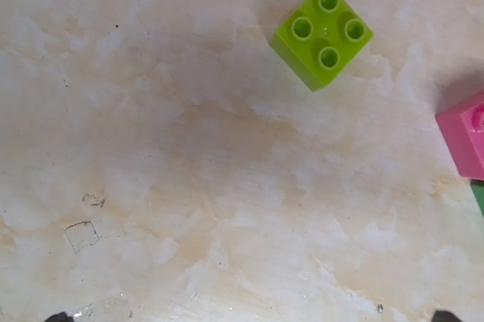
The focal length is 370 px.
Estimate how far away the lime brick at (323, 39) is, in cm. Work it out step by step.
True size ≈ 3.1 cm
Edge pixels: (294, 11), (348, 63)
Size in the image = √((348 - 294)² + (63 - 11)²) = 75 px
Depth = focal length · true size / size in the image = 370 · 3.1 / 75 = 15.3 cm
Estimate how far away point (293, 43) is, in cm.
15.6
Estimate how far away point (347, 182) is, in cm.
17.7
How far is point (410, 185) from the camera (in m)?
0.180
